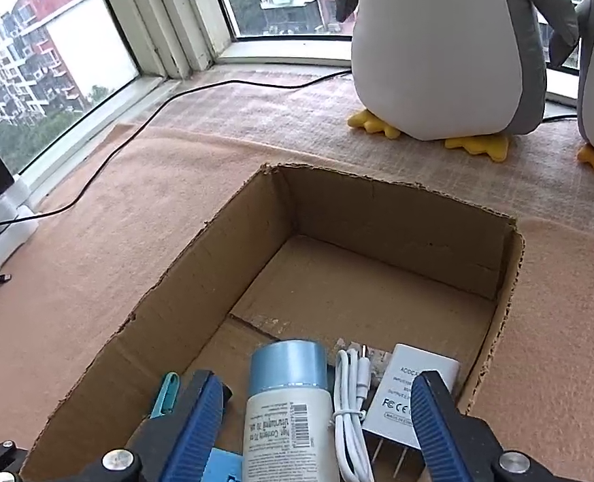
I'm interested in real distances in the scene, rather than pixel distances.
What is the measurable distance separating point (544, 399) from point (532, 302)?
2.50 inches

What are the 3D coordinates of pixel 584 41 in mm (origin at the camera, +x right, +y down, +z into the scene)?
(219, -161, 243)

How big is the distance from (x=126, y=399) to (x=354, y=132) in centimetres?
30.4

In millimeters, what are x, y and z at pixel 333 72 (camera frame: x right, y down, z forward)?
(43, -210, 492)

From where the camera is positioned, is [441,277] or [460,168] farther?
[460,168]

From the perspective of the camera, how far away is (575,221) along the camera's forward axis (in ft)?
0.849

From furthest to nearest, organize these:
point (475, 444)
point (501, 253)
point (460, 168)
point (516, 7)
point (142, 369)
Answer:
1. point (460, 168)
2. point (516, 7)
3. point (142, 369)
4. point (501, 253)
5. point (475, 444)

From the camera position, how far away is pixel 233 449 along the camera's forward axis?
20.9 cm

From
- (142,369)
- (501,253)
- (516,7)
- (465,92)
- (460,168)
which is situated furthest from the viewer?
(460,168)

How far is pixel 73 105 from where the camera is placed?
21.46 inches

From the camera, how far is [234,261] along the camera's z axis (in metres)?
0.269

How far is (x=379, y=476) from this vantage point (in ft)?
0.594

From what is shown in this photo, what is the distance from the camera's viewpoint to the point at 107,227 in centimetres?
39.3

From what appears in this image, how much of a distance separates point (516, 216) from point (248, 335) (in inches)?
8.01

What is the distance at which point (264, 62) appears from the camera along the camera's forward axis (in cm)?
56.3

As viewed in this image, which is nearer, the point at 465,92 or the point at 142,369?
the point at 142,369

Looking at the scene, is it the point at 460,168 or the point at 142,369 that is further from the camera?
the point at 460,168

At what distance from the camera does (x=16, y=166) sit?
1.633ft

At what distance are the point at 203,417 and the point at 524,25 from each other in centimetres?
33.2

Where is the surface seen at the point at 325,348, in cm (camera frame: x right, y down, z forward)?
(1.5, 5.8, 22.0)

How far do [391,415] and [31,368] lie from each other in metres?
0.296

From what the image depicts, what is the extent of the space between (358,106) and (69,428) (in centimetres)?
38.9

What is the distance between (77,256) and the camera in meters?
0.375
